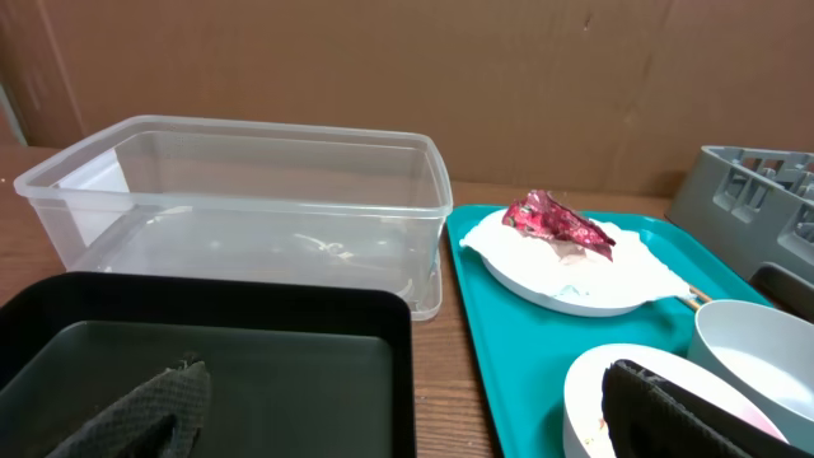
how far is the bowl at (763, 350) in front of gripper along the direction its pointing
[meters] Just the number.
0.18

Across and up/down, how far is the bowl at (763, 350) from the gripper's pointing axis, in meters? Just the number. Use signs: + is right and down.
(0.29, 0.16)

